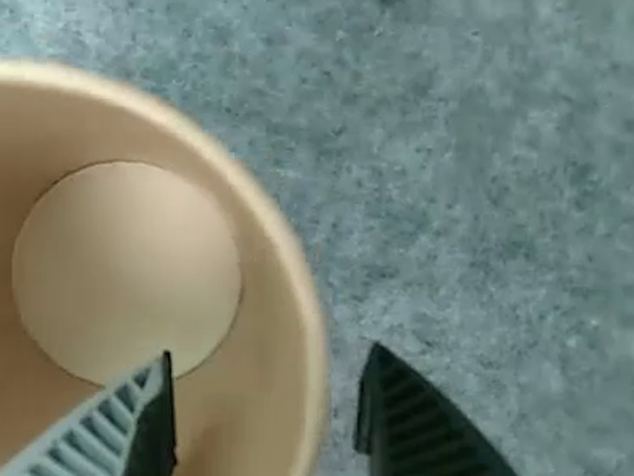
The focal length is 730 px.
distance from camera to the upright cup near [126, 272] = 18 centimetres
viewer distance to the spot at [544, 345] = 18 centimetres
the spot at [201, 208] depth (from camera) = 18 centimetres
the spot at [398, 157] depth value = 18 centimetres
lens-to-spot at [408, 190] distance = 18 centimetres
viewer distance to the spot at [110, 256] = 18 centimetres
